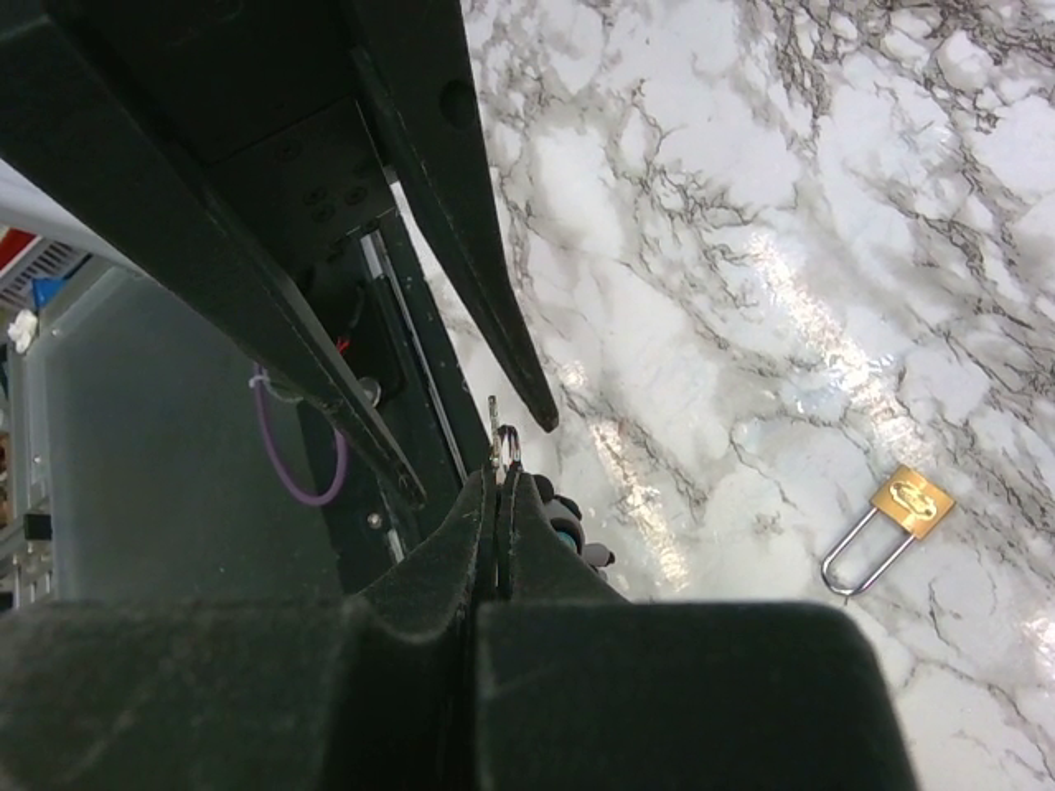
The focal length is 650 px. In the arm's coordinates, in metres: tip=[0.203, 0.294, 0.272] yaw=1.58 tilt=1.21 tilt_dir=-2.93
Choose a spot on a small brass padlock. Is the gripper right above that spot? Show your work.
Small brass padlock: pixel (907, 498)
Where the gripper would land: (736, 546)
Offset right in the picture ≈ 0.089 m
Offset up in the picture ≈ 0.019 m
Picture right, in the arm's axes = (cos(yaw), sin(yaw)) = (cos(1.58), sin(1.58)) = (-0.009, 1.000)
Picture up, in the arm's axes = (-sin(yaw), cos(yaw)) = (-1.000, -0.009)
Move = offset right × picture right + offset up × picture up = 0.089 × (-0.009, 1.000) + 0.019 × (-1.000, -0.009) = (-0.020, 0.089) m
Target = tip + move = (0.203, 0.294) + (-0.020, 0.089) = (0.183, 0.383) m
Distance to move = √((-0.020)² + 0.089²) = 0.091 m
Lined up (within 0.02 m)? 0.091 ≥ 0.02, so no
